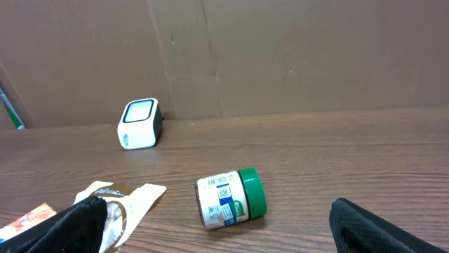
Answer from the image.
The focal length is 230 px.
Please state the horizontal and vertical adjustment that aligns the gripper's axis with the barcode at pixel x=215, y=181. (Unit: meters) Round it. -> 0.01 meters left and 0.12 meters down
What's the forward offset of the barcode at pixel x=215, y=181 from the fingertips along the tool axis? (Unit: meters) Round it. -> around 0.17 meters
